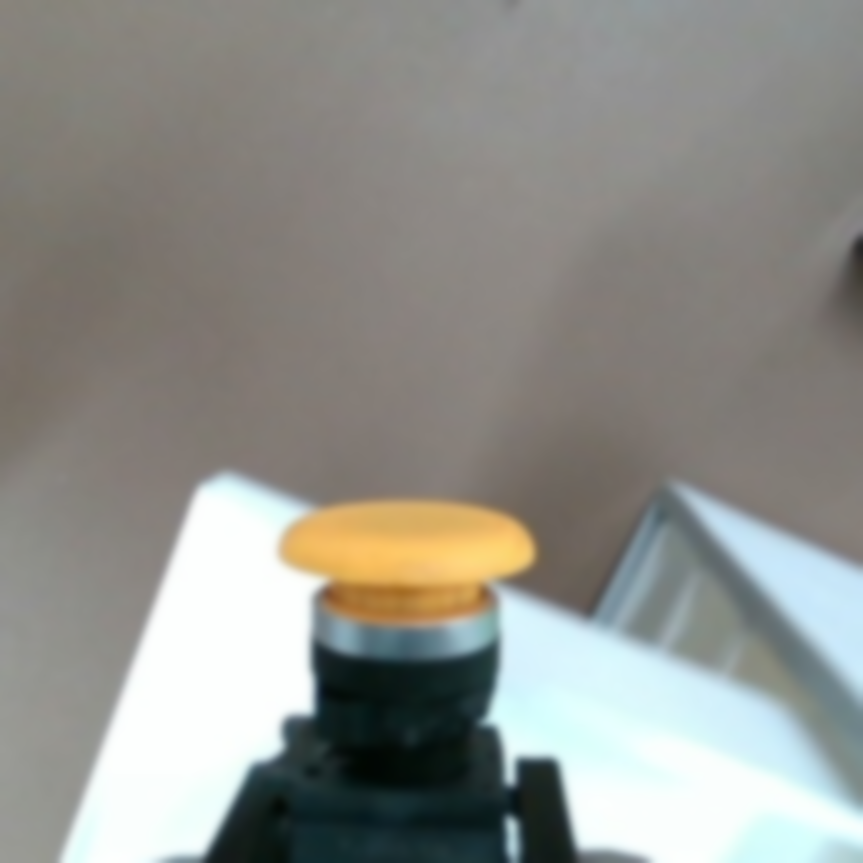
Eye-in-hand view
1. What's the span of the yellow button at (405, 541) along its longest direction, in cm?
~3.7 centimeters
